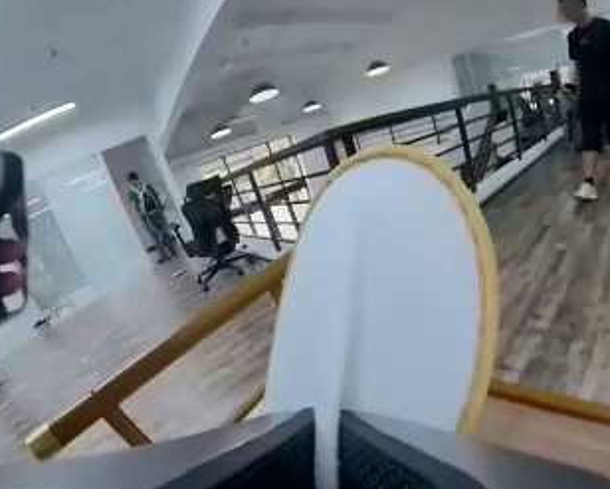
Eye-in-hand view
- How far do you reckon the point at (100, 226) is from the point at (521, 244) in metres?
- 5.93 m
- How far do you reckon the point at (204, 274) is from the point at (579, 210) in metres?
- 3.52 m
- How far do you reckon the point at (197, 365) is from the point at (80, 369) in metres?
- 1.65 m
- What distance separates the point at (204, 274) from the camera in metres?
- 3.19 m
- What distance separates the point at (276, 238) from the camera in metres?
- 2.98 m
- how far away is the point at (100, 226) from the camera in this shot
[metres]
- 4.79 m
- From this vantage point, how far off is the point at (197, 365) in metres?
- 1.82 m
